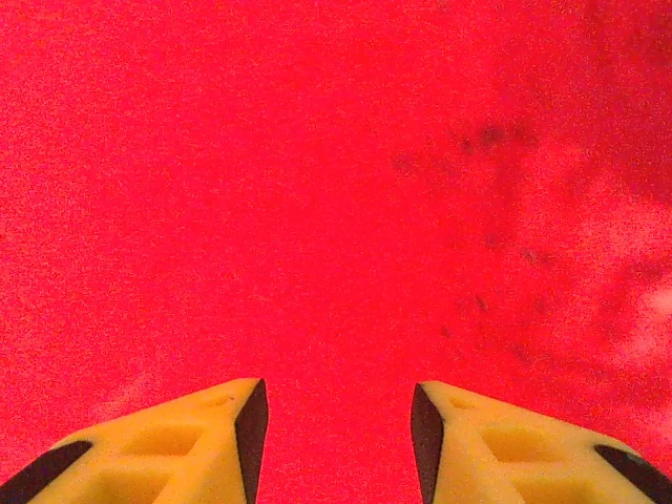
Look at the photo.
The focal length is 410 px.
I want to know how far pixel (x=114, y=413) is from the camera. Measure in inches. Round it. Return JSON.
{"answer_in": 8}

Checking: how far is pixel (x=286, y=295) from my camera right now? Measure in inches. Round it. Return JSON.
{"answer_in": 6}

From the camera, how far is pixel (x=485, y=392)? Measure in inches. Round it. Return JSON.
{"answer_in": 5}

